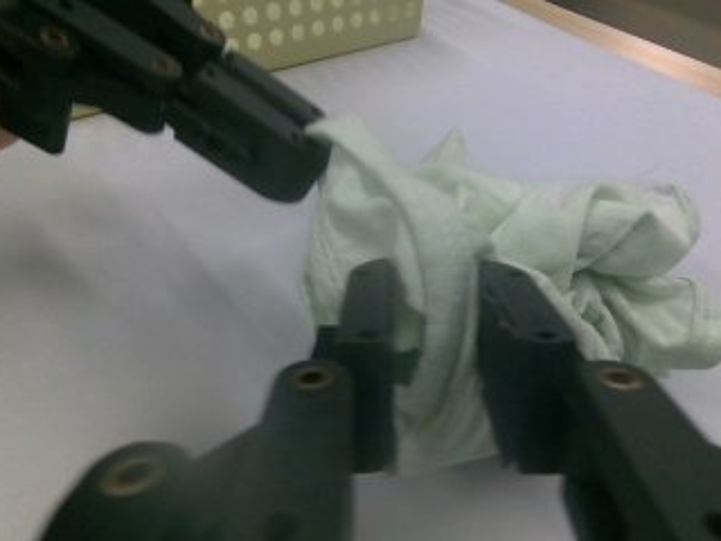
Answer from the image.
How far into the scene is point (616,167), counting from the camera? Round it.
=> 25 centimetres
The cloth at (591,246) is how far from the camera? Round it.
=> 11 centimetres
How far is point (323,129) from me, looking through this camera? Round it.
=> 13 centimetres
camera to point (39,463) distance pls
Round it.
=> 15 centimetres
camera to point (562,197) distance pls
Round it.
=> 12 centimetres
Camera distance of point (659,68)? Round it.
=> 38 centimetres
